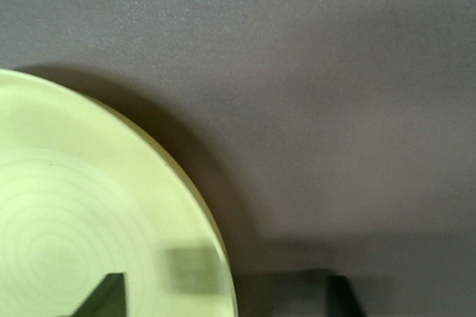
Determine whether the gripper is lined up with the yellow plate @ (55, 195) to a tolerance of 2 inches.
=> no
